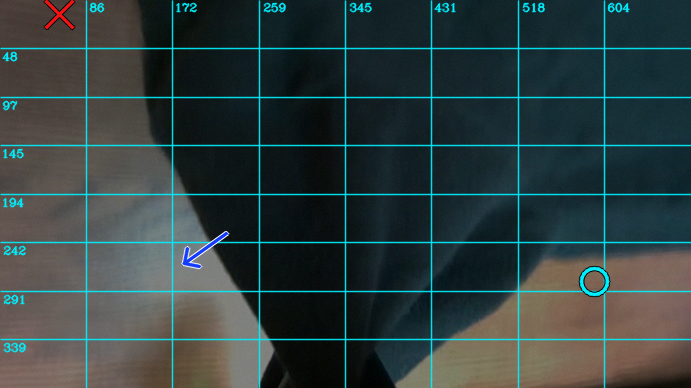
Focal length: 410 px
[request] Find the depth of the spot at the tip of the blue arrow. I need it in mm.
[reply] 227
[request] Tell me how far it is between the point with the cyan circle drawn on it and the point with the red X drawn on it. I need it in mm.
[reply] 385
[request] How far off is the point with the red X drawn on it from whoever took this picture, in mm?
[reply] 162
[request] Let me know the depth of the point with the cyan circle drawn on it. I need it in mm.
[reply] 331
